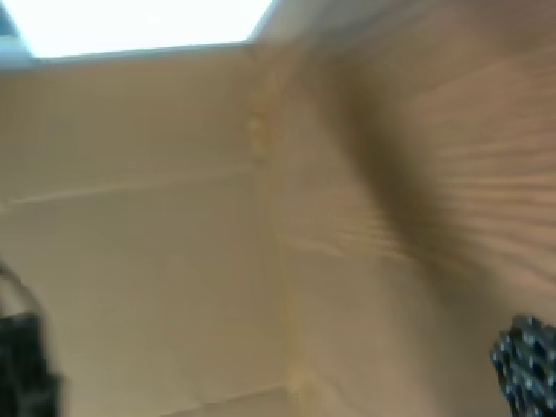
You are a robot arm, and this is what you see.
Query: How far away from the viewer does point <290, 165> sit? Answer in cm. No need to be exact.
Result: 72
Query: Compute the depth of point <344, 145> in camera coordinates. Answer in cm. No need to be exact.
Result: 54
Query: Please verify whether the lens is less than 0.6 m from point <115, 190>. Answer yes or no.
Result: no
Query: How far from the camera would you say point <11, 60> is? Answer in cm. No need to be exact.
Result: 74
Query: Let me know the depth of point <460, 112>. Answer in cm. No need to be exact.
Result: 35
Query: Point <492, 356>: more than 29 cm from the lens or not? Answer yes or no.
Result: yes
